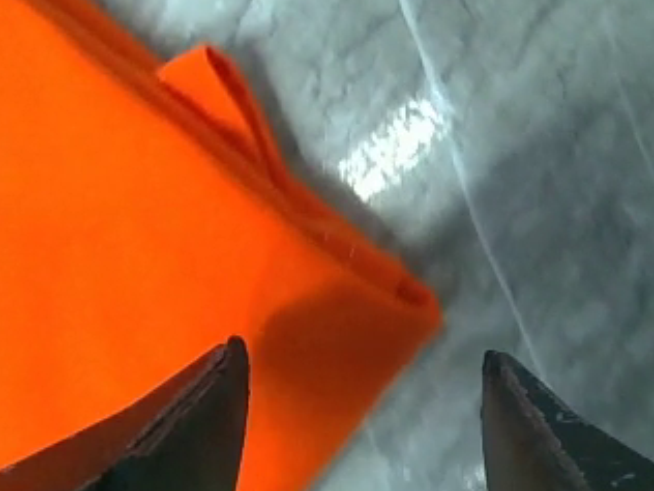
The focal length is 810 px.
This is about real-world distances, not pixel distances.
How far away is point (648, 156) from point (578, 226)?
0.02 meters

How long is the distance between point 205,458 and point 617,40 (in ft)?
0.33

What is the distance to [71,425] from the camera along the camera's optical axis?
0.17m

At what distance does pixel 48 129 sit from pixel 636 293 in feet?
0.39

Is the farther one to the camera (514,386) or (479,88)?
(479,88)

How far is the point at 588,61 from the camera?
14.7cm

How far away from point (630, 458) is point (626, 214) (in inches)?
2.77

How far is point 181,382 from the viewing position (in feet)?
0.41

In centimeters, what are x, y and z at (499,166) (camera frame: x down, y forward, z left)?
(-1.5, 15.6, -3.4)

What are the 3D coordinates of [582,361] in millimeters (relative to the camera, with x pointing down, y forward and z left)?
(23, 158, -51)

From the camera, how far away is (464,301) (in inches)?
6.45

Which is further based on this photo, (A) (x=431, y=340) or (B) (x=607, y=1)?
(A) (x=431, y=340)

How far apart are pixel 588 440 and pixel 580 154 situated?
2.75 inches

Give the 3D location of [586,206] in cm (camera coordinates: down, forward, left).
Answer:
(-0.8, 15.2, -5.0)

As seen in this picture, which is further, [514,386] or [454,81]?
[454,81]

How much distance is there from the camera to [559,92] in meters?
0.15

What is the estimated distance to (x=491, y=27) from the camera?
0.15m

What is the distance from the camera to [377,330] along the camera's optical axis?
153mm

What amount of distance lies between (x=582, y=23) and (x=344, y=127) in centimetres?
5.0

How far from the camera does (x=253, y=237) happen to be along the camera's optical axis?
0.15m

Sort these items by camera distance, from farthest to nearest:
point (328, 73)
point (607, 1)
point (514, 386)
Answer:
1. point (328, 73)
2. point (607, 1)
3. point (514, 386)

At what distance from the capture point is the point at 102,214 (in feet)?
0.54

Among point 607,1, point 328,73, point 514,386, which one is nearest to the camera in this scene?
point 514,386
